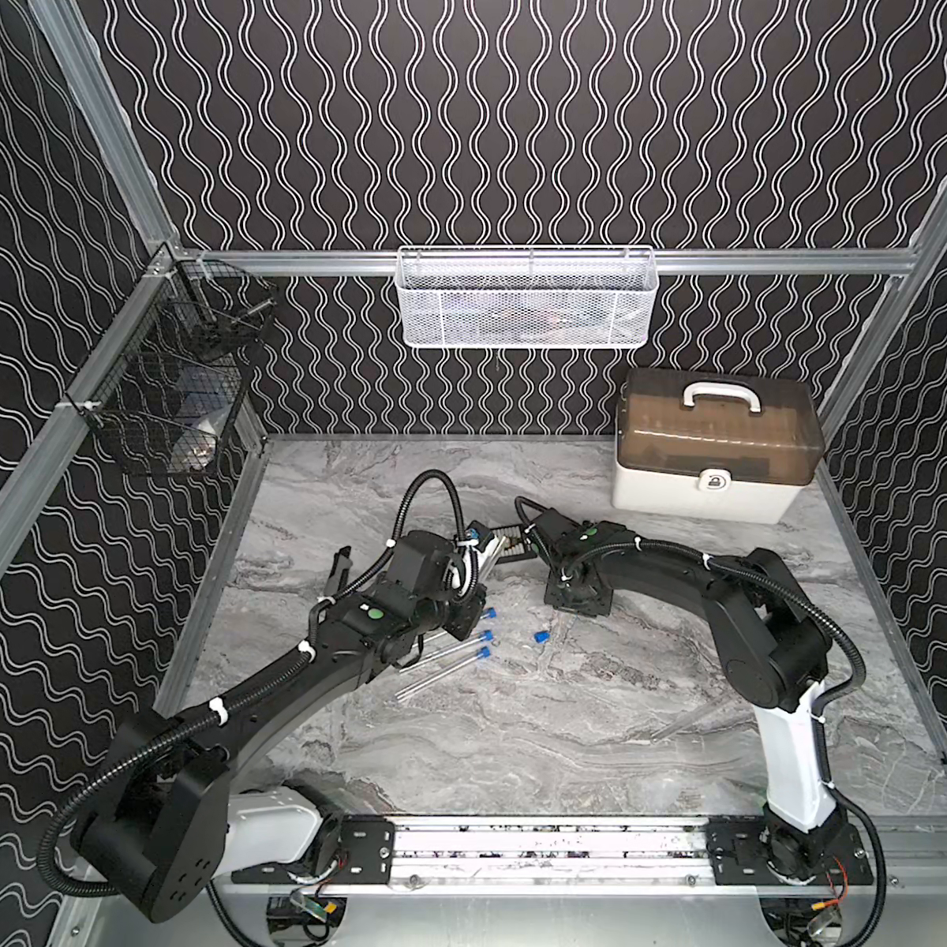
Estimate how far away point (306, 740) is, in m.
0.855
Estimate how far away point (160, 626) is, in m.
0.941
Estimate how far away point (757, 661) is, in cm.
53.7
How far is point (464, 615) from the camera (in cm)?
75.7
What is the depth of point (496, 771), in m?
0.830
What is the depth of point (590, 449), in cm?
122.1
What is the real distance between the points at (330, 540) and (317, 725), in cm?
33.4
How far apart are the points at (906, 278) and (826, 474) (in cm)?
42.1
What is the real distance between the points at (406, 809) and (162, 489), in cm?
62.3
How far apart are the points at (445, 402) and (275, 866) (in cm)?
83.0
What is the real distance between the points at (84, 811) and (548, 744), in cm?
57.1
